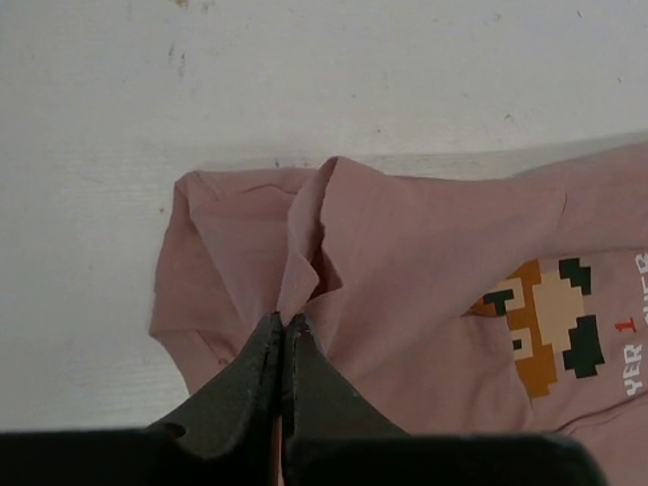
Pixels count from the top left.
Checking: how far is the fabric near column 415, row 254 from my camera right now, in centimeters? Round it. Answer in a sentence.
The fabric near column 415, row 254 appears at a camera distance of 27 cm.

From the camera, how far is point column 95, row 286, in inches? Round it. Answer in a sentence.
Relative to the camera, point column 95, row 286 sits at a depth of 13 in.

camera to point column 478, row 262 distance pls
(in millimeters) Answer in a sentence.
From the viewpoint of this photo, point column 478, row 262 is 282 mm away.

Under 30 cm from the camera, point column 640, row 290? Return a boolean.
false

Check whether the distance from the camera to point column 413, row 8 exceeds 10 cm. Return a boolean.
true

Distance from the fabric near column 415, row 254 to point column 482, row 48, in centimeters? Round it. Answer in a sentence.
A straight line from point column 482, row 48 to the fabric near column 415, row 254 would be 17 cm long.

